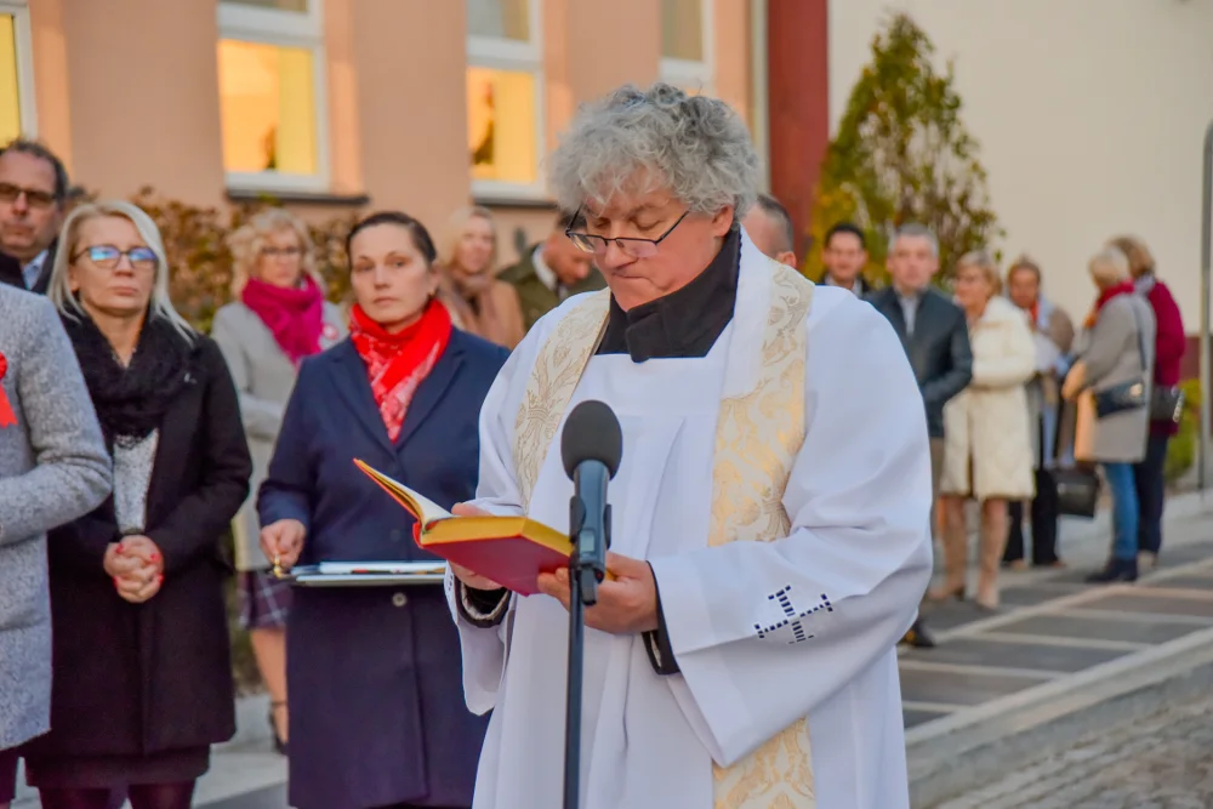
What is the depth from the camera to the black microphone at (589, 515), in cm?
248.4
